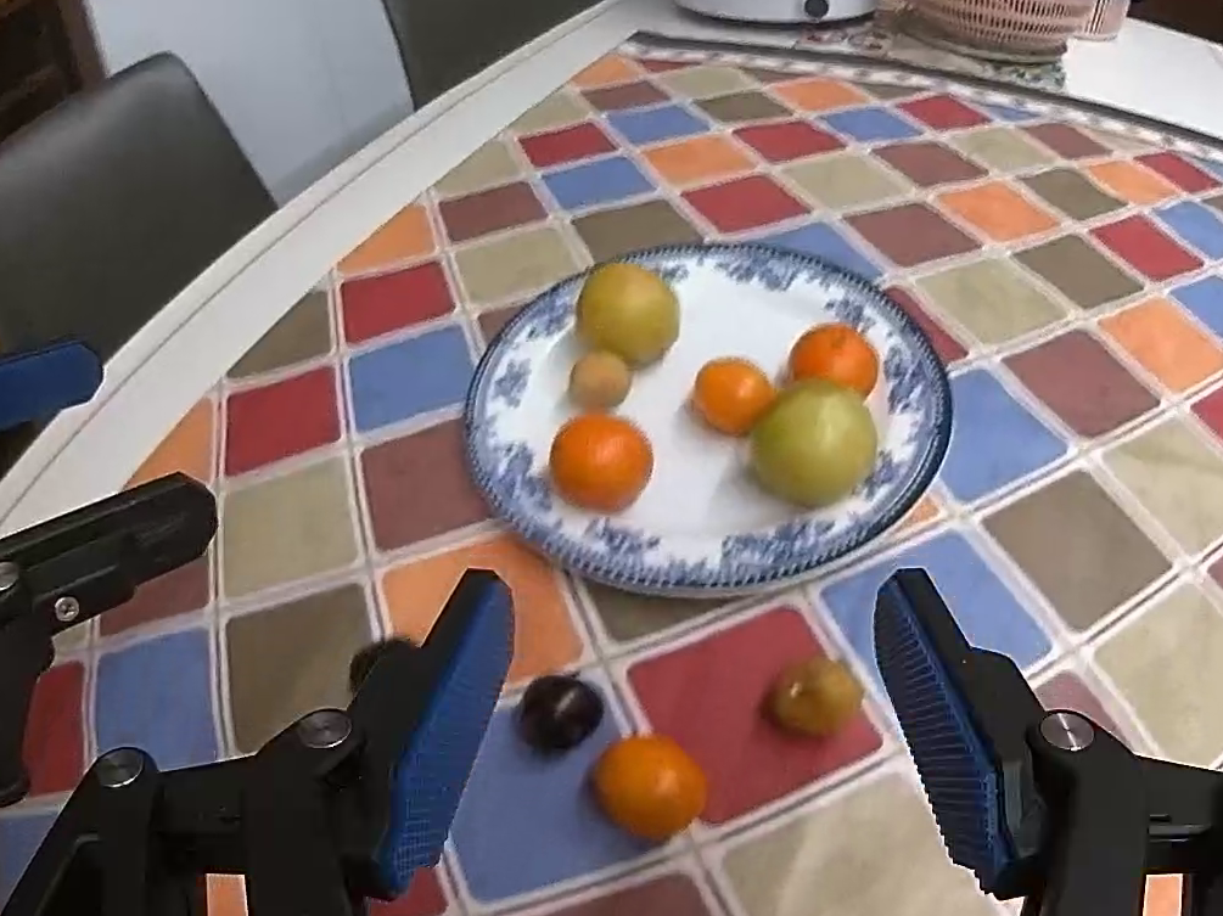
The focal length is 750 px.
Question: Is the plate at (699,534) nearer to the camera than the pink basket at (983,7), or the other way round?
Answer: The plate

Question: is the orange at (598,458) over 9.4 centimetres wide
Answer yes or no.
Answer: No

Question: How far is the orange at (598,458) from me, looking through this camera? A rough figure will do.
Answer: 28 centimetres

